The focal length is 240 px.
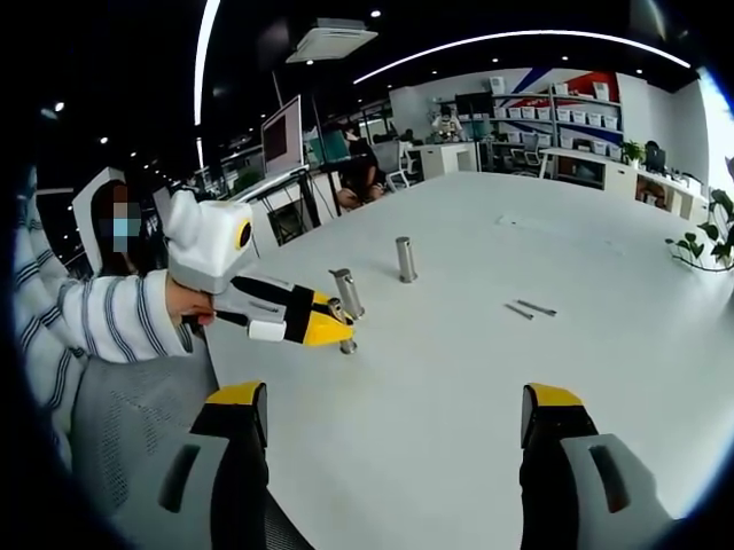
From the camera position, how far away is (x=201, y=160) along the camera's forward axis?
3.649 m

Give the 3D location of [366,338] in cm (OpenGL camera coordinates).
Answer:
(-1.9, -6.7, -27.4)

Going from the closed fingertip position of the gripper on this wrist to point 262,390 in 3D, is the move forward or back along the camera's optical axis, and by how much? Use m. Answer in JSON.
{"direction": "back", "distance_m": 0.030}

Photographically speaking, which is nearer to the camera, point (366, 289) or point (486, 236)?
point (366, 289)

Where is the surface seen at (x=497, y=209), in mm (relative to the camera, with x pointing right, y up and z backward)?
(291, 181, -552)

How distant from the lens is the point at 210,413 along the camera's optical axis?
0.067 meters

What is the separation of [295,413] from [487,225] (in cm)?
48.3

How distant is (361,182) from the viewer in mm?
2257

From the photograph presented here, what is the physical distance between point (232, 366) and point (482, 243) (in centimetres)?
44.8

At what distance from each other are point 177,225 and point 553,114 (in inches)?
220.31

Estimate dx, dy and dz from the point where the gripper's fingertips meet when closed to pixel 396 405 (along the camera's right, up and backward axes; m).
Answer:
(0.008, -0.049, -0.070)

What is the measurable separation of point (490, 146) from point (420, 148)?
2216mm

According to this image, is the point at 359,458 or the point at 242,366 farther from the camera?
the point at 242,366

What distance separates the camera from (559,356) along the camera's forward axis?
18.9cm

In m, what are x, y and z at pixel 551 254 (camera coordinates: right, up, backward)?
(0.283, 0.043, -0.337)

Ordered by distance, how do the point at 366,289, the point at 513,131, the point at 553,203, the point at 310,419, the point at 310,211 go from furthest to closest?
the point at 513,131 → the point at 310,211 → the point at 553,203 → the point at 366,289 → the point at 310,419

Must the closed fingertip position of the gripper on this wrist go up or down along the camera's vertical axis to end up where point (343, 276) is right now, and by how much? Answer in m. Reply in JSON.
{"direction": "up", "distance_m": 0.066}

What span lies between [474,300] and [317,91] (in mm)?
2117

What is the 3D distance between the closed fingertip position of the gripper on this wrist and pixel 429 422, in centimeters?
8.2

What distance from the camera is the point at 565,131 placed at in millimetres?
3055

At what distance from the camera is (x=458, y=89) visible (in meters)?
4.249

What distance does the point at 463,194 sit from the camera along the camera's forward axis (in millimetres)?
701

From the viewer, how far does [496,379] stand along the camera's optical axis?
0.632ft

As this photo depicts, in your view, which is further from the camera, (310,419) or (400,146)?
(400,146)

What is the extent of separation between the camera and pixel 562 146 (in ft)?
10.748

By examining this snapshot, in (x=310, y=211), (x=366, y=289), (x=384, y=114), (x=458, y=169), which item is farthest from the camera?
(x=384, y=114)

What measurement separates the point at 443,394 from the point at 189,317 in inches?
9.76
